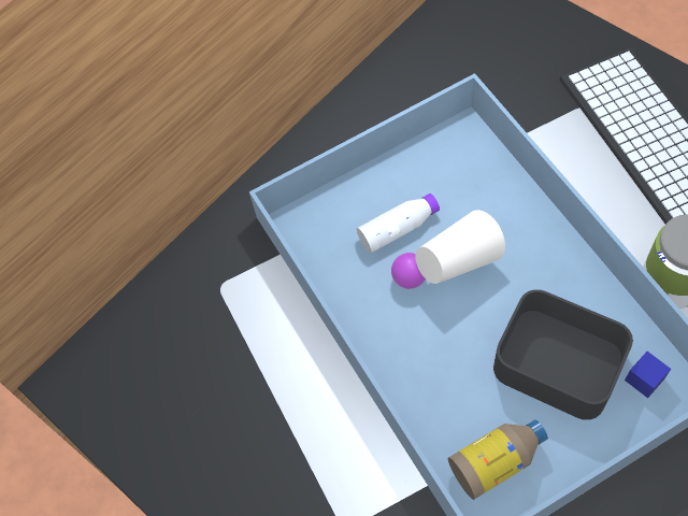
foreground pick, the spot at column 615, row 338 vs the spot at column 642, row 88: the spot at column 615, row 338
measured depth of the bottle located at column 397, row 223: 1.36 m
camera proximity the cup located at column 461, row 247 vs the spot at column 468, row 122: the cup located at column 461, row 247
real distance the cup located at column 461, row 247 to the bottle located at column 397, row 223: 0.12 m
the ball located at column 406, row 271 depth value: 1.32 m
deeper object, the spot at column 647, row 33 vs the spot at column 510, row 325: the spot at column 647, row 33
